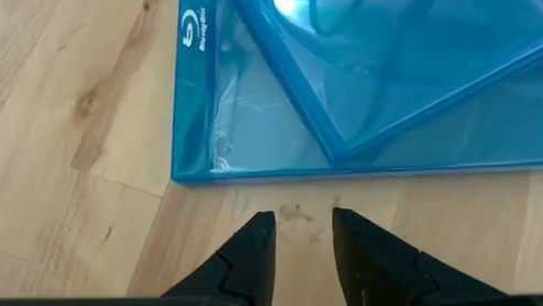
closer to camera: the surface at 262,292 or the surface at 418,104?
the surface at 262,292
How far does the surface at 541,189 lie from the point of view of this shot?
148 mm
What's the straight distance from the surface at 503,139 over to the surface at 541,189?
27 mm
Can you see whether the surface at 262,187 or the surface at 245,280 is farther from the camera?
the surface at 262,187
